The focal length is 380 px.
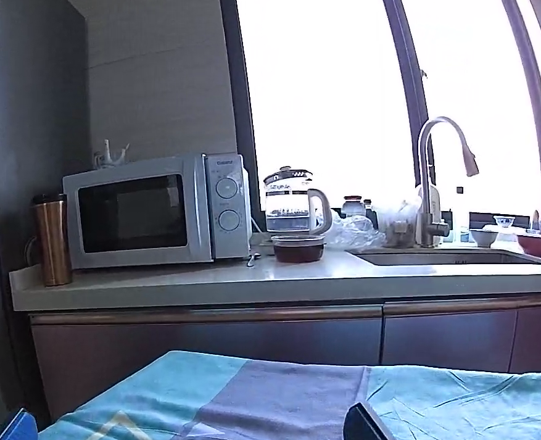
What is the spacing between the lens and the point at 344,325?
2.240 feet

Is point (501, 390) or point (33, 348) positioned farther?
point (33, 348)

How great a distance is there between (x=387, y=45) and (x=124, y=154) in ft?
3.645

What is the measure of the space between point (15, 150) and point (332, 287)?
2.497 feet

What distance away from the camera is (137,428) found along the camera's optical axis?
31.4 centimetres

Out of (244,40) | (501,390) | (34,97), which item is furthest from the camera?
(244,40)

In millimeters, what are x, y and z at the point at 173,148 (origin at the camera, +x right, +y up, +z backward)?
(-314, 249, -1237)

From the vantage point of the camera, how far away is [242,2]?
138.1cm

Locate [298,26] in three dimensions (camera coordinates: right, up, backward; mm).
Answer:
(147, 785, -1389)

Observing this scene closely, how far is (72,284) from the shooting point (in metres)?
0.711

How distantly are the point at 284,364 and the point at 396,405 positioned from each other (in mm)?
169

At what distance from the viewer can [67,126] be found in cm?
103.5

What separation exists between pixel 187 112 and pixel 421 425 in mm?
1164

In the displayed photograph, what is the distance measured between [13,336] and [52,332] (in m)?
0.103

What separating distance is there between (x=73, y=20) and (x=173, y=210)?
87.2 centimetres

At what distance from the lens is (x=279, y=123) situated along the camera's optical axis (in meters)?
1.391

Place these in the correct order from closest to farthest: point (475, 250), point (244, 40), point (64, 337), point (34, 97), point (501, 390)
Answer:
1. point (501, 390)
2. point (64, 337)
3. point (34, 97)
4. point (475, 250)
5. point (244, 40)

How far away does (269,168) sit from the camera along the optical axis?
4.563 feet

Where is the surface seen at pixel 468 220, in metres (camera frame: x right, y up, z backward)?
(0.729, 0.038, -1.260)

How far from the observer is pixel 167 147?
123.5 centimetres

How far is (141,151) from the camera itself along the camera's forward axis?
1.229 m
